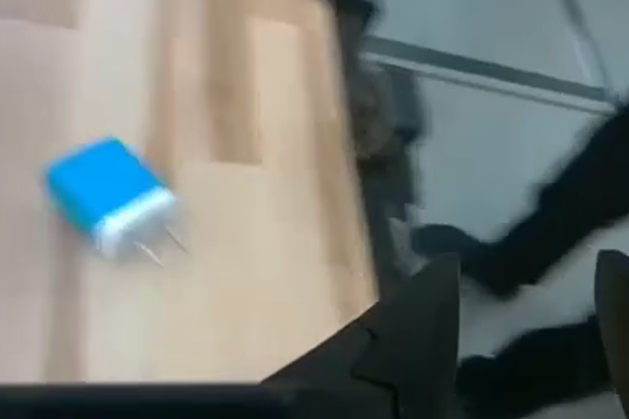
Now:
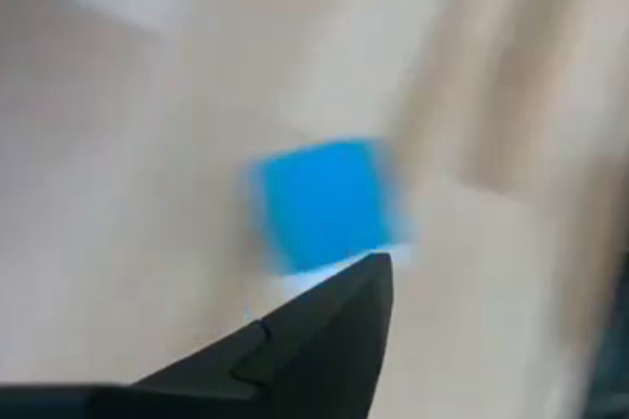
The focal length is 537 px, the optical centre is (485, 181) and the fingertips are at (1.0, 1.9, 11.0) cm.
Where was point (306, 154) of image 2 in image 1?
[84, 154]
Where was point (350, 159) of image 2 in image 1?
[114, 148]
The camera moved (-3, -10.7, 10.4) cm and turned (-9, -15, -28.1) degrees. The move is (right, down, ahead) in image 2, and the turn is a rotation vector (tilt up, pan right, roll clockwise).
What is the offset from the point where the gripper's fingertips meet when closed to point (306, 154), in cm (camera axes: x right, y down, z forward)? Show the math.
Match in image 1: (84, 154)
Lens distortion: small
With the camera's turn undone = (84, 154) rotated by (9, 15, 28.1) degrees = (325, -58)
Shift in y = -58 - 154 = -212 px
Pixels from centre = -58 - 181 = -239 px
Depth = (focal length × move down - pixels from centre × move ahead) / shift = (537 × (-10.7) - (-239) × 10.4) / (-212) = (-5745.9 - (-2485.6)) / (-212) = -3260.3 / (-212) = 15.4 cm
Right of the camera = (x - centre x) × depth / focal length = (306 - 485) × 15.4 / 537 = -5.1 cm
Down from the camera = (y - centre y) × depth / focal length = (154 - 181) × 15.4 / 537 = -0.8 cm
Offset = (right, down, depth) - fingertips = (-5.1, -0.8, 15.4) - (1.0, 1.9, 11.0) = (-6.1, -2.7, 4.4) cm
Would the fingertips close on that exact spot? no
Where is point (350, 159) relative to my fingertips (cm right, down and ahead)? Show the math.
Match in image 1: (114, 148)
Lens distortion: small
With the camera's turn undone = (114, 148) rotated by (9, 15, 28.1) degrees = (349, -53)
Shift in y = -53 - 159 = -212 px
Pixels from centre = -53 - 181 = -234 px
Depth = (focal length × move down - pixels from centre × move ahead) / shift = (537 × (-10.7) - (-234) × 10.4) / (-212) = (-5745.9 - (-2433.6)) / (-212) = -3312.3 / (-212) = 15.6 cm
Right of the camera = (x - centre x) × depth / focal length = (350 - 485) × 15.6 / 537 = -3.9 cm
Down from the camera = (y - centre y) × depth / focal length = (159 - 181) × 15.6 / 537 = -0.6 cm
Offset = (right, down, depth) - fingertips = (-3.9, -0.6, 15.6) - (1.0, 1.9, 11.0) = (-4.9, -2.5, 4.6) cm
Would the fingertips close on that exact spot? no
